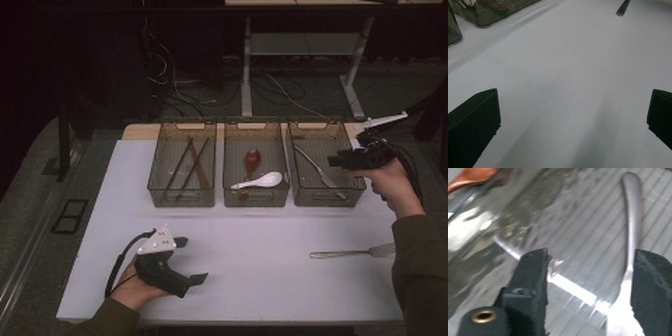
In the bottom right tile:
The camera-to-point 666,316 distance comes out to 7.3 cm.
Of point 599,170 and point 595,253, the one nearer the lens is point 595,253.
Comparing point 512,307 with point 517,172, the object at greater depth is point 517,172.
